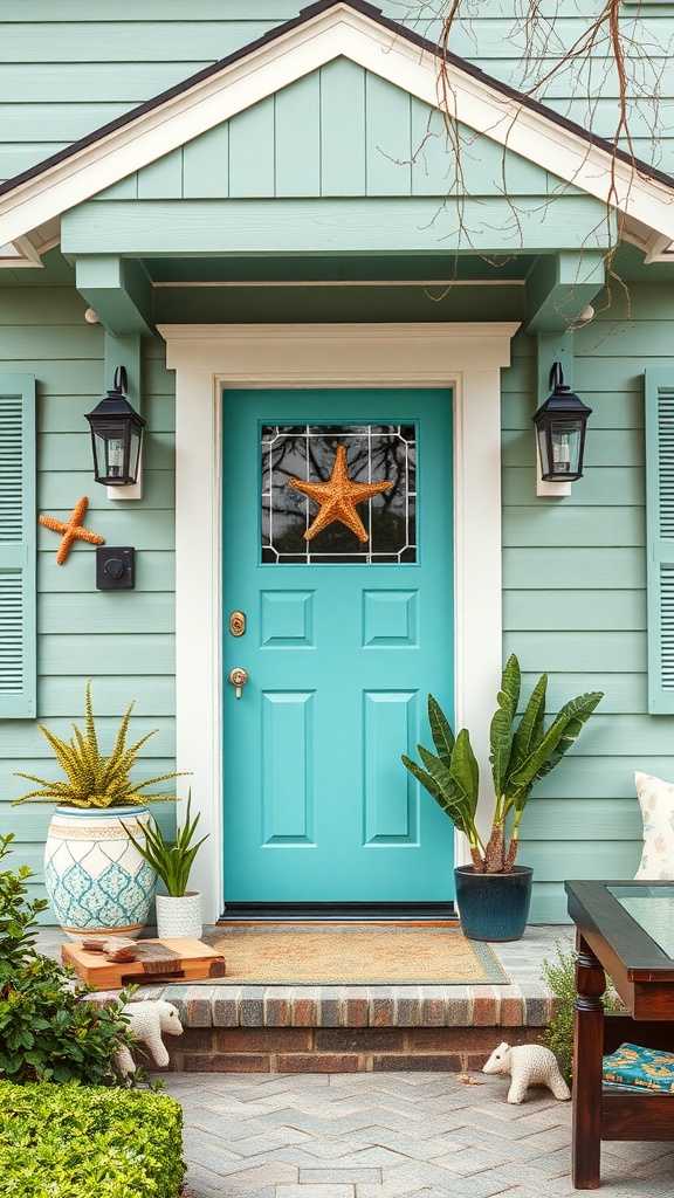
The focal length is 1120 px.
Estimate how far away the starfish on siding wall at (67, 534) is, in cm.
416.4
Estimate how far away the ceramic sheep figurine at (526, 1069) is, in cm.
307.4
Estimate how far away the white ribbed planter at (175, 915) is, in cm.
379.3
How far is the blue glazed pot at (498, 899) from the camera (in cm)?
385.0
